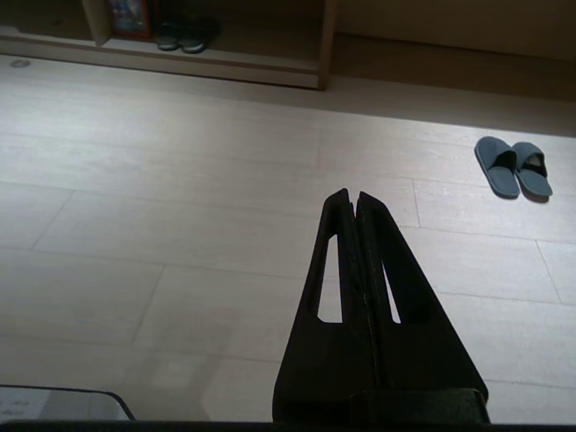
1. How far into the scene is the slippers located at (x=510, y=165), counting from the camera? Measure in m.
1.138 m
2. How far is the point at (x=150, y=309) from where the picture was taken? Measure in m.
0.815 m
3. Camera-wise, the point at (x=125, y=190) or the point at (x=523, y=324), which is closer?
the point at (x=523, y=324)
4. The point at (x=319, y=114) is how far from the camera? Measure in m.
1.330 m
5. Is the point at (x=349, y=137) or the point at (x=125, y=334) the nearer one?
the point at (x=125, y=334)
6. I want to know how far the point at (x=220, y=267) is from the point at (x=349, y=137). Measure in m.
0.625 m
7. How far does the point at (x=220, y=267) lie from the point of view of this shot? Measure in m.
0.890 m
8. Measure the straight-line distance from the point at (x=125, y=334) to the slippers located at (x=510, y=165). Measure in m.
1.129 m
